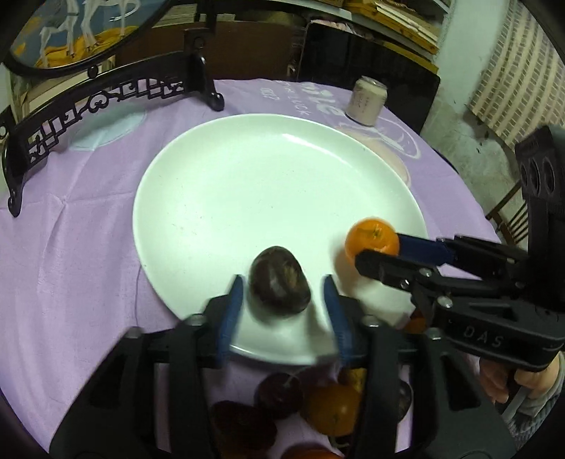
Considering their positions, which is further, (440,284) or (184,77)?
(184,77)

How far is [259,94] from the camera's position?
36.7 cm

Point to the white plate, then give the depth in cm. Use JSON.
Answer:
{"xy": [247, 170], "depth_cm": 21.7}

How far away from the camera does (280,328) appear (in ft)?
0.410

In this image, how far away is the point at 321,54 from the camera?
2.489 ft

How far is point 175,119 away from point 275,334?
318 mm

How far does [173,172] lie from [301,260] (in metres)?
0.134

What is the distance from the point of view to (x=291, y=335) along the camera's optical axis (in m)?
0.122

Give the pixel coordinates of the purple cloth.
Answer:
[71, 247]

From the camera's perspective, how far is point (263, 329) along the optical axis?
11.9 centimetres

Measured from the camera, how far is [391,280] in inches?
4.26

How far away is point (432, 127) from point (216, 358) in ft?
5.755

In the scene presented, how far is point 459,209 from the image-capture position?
0.872 ft

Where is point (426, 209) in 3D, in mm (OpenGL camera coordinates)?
(192, 18, -245)

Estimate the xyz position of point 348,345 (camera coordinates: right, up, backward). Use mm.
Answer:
(24, -45, -69)

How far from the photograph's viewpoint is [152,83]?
25.4cm

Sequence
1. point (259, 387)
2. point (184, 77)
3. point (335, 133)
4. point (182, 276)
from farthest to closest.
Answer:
point (184, 77)
point (335, 133)
point (182, 276)
point (259, 387)

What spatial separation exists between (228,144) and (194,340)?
0.203 meters

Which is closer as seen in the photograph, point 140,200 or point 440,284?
point 440,284
